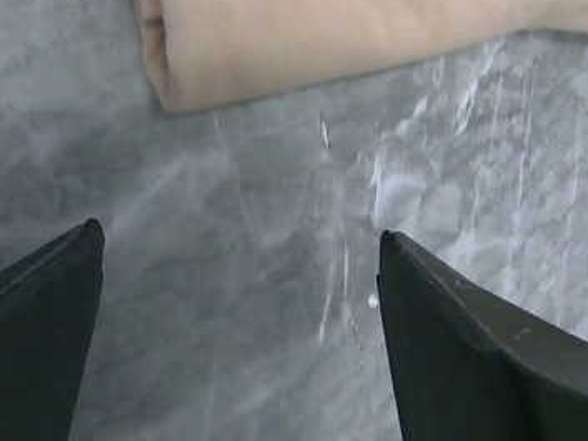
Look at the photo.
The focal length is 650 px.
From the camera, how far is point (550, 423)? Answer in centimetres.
6.3 cm
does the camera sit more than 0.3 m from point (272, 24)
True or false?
false
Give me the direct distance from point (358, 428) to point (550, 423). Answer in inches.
6.1 in
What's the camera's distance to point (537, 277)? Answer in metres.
0.257 m
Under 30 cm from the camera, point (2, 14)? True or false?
true
